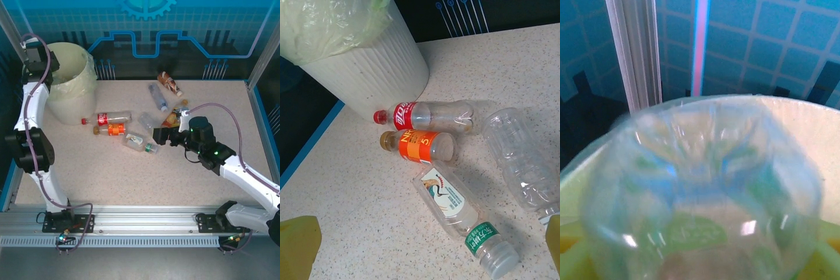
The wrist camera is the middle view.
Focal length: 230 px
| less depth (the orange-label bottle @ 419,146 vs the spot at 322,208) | the orange-label bottle @ 419,146 |
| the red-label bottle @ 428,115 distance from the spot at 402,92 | 129 mm |
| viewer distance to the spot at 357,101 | 505 mm |
